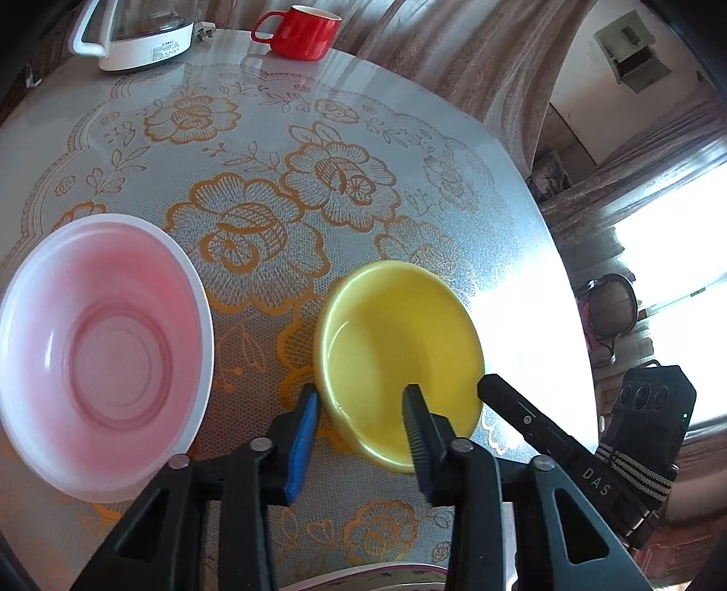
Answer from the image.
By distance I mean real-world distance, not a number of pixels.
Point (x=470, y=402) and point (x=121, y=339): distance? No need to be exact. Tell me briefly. My estimate is 8 in.
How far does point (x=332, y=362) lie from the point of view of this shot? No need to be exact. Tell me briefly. The camera is 6 in from point (x=332, y=362).
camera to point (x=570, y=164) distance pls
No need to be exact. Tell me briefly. It's about 68 in away.
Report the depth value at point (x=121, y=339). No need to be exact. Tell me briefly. Roughly 4 in from the viewpoint.
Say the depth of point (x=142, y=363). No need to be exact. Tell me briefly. 4 in from the camera.
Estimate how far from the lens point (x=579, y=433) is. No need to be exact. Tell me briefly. Depth: 12 in.
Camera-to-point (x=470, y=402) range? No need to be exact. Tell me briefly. It's roughly 6 in from the lens.
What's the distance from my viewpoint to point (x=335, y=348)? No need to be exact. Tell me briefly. Looks like 6 in.
